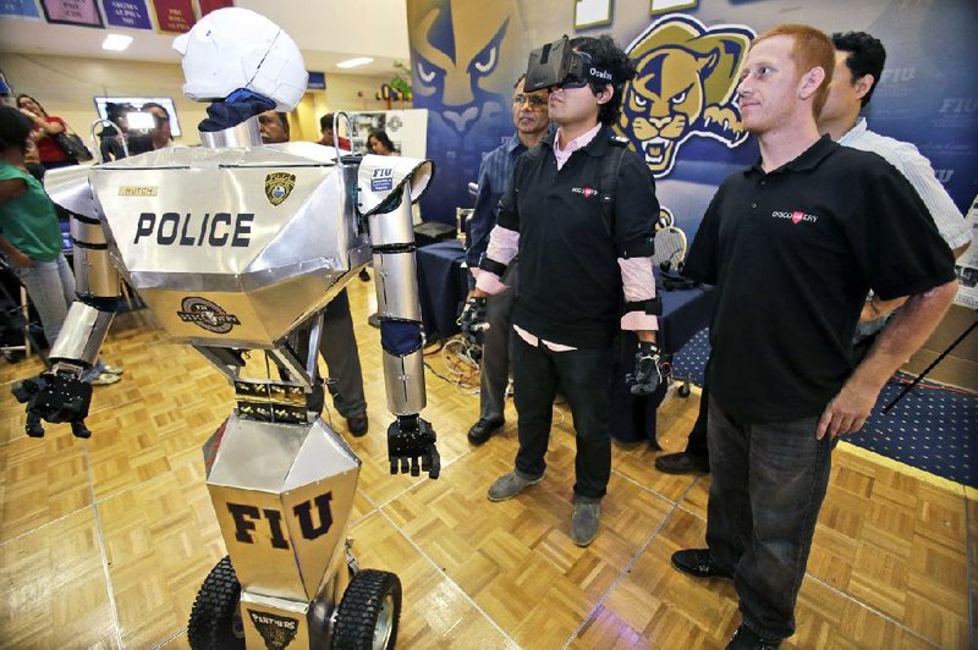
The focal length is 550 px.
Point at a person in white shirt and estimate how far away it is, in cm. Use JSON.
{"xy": [899, 154], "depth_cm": 161.6}
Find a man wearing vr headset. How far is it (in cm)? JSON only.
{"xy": [576, 268], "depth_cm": 178.5}
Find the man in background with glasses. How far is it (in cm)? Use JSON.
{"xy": [477, 246], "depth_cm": 263.4}
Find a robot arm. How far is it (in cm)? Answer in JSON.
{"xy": [400, 304], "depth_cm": 139.8}
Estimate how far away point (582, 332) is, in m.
1.84
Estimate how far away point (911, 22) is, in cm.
246.2
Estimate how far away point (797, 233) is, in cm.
131.0
